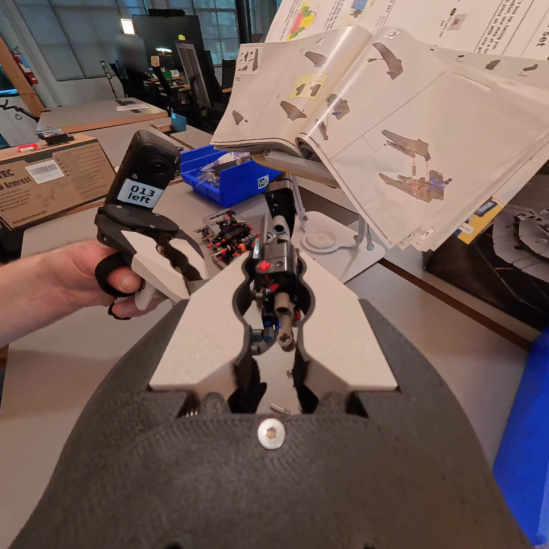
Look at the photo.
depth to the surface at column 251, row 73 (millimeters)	438
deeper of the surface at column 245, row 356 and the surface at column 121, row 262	surface at column 121, row 262
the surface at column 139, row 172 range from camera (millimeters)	235
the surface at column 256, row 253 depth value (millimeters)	120
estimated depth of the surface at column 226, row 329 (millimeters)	79
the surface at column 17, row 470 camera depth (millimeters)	241
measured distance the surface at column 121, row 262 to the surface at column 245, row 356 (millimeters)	205
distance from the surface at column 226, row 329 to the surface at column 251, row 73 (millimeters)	539
